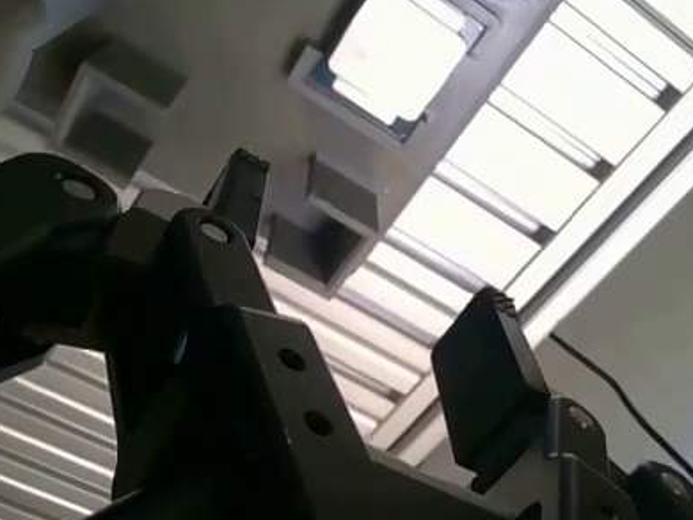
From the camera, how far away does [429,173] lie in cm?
30.8

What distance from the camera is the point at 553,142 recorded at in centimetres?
31.1

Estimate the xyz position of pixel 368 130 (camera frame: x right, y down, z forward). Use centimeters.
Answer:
(0.9, -5.2, 28.6)

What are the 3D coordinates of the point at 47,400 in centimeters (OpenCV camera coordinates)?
(-16.4, 7.7, 38.0)

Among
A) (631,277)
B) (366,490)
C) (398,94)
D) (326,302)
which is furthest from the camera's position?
(631,277)

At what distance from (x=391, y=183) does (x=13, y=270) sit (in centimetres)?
23.3

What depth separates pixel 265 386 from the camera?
78 millimetres

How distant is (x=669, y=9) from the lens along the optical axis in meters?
0.281

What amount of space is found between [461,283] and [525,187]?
57mm

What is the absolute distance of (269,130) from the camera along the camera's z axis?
297 mm

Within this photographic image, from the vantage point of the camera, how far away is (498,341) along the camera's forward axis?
0.451 ft

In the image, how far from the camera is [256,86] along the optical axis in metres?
0.287

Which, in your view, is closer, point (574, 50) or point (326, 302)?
point (574, 50)

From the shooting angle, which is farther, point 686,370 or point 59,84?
point 686,370

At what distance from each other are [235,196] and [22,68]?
0.207 feet

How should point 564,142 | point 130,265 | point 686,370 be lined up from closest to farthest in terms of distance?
point 130,265 → point 564,142 → point 686,370

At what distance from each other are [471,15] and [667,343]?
55.7 cm

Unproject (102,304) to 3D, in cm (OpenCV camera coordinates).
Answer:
(-3.5, 0.6, 10.1)

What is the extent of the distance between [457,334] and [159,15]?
7.49 inches

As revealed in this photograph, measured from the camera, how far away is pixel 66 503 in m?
0.422

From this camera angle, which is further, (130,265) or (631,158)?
(631,158)

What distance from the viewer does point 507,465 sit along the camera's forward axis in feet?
0.385

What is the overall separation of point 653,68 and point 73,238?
26.8 centimetres
